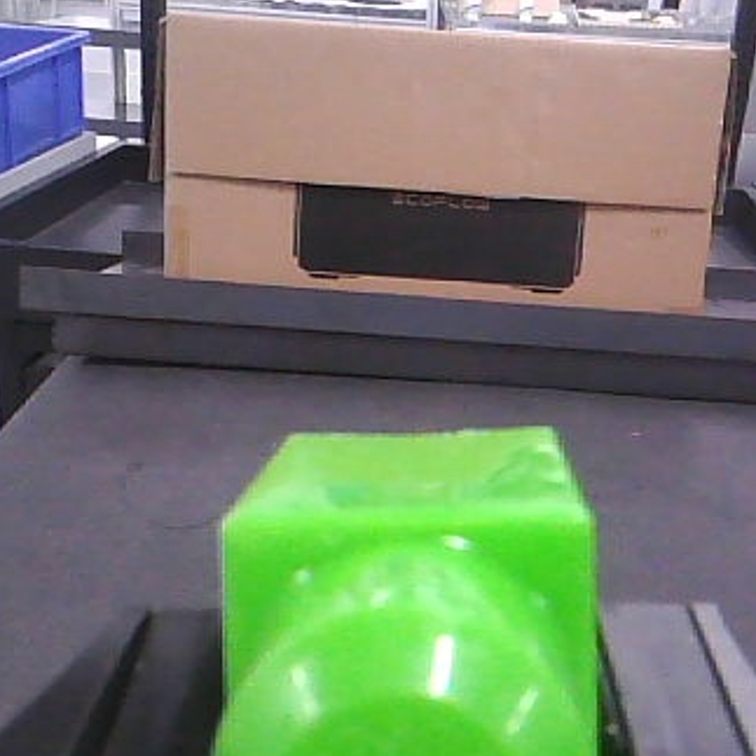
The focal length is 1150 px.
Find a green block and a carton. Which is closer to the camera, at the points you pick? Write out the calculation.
Green block: at (408, 745), depth ≈ 7.9 cm
Carton: at (464, 165), depth ≈ 93.6 cm
Compare the depths: 7.9 < 93.6
Closer: green block
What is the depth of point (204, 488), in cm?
79.3
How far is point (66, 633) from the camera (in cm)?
63.4
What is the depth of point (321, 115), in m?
0.928
